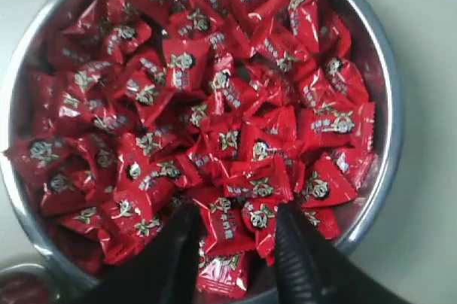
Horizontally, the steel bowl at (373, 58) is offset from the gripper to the right.
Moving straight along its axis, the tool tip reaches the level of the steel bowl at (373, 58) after 11 cm.
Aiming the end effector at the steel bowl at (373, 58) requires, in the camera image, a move up.
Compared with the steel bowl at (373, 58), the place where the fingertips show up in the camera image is lower.
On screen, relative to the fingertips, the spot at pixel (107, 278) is lower.
